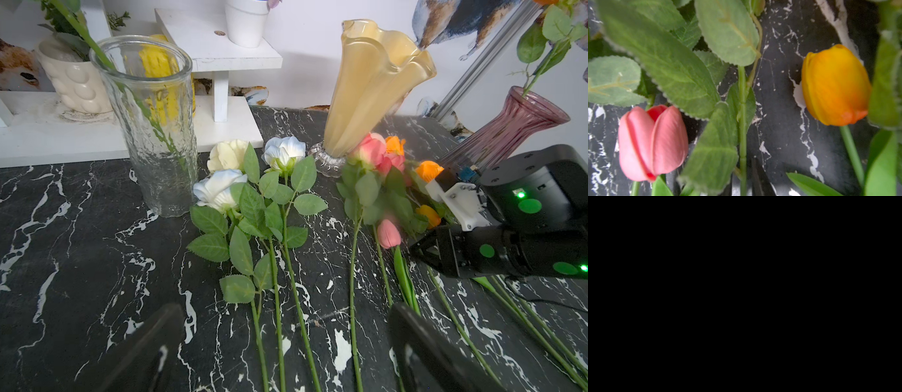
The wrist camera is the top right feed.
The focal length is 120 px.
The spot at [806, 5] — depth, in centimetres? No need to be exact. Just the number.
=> 8
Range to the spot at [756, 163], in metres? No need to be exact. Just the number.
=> 0.08
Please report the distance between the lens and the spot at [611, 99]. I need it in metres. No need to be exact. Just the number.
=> 0.07
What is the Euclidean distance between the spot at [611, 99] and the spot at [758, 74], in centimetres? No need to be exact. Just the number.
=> 9
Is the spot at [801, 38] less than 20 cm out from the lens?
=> Yes.
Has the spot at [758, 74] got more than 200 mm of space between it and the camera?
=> No.
